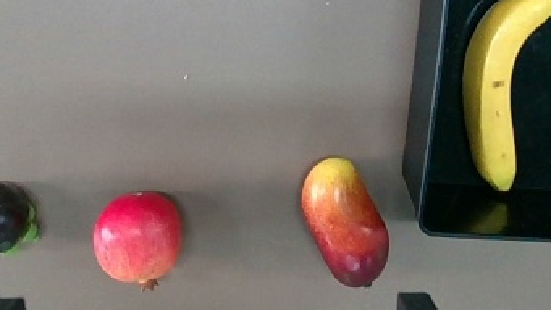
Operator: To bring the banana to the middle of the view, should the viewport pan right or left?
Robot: Right
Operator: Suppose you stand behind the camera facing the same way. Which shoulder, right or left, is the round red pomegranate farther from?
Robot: Right
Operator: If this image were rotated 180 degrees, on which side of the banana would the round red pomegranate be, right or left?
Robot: Right
